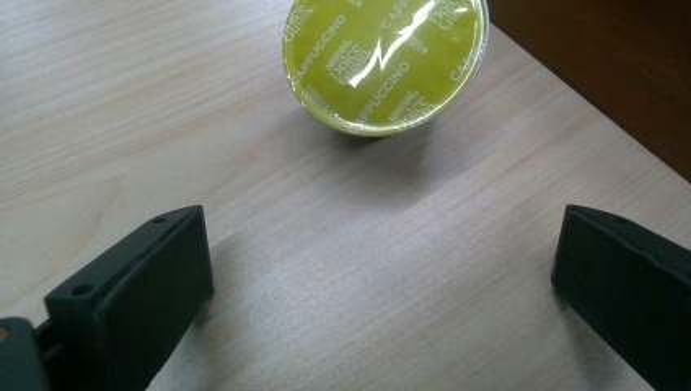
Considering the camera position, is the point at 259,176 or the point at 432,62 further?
the point at 259,176

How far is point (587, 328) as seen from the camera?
0.313ft

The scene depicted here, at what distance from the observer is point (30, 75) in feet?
0.435

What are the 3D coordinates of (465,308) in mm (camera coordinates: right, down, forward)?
(33, 31, 97)

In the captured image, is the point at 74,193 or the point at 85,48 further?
the point at 85,48

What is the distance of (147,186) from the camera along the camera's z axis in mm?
113

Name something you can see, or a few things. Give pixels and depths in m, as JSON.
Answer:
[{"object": "table", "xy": [123, 98], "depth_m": 0.128}]

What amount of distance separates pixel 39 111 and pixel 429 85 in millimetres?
135

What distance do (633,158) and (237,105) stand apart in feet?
0.454

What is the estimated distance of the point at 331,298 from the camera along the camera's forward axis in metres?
0.098

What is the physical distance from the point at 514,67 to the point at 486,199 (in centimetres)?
6.0

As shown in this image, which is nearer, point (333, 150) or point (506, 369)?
point (506, 369)

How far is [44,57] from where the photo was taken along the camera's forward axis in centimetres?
13.7

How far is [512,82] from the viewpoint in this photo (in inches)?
5.27

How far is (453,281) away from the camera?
10.1 cm

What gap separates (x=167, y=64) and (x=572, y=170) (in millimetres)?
152

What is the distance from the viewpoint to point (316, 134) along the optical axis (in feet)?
0.401

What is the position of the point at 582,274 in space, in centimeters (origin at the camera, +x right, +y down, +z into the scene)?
(5.3, 1.8, 7.8)
